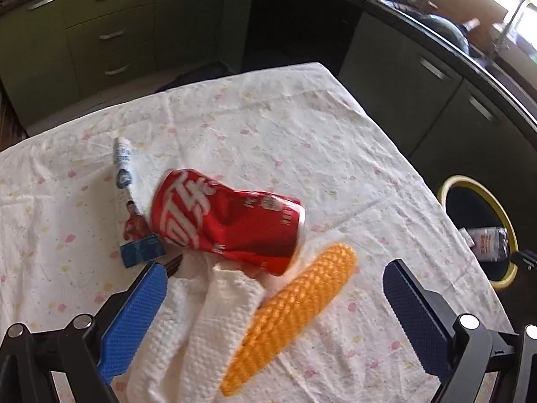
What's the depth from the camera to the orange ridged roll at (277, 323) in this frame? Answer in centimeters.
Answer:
About 15.0 centimeters from the camera.
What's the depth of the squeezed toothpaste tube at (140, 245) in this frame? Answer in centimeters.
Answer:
About 20.6 centimeters from the camera.
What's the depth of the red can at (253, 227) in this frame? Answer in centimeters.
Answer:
About 18.3 centimeters from the camera.
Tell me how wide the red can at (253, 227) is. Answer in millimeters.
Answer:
I'd say 45 millimeters.
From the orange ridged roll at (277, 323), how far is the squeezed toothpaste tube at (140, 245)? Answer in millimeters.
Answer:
They're about 131 millimeters apart.
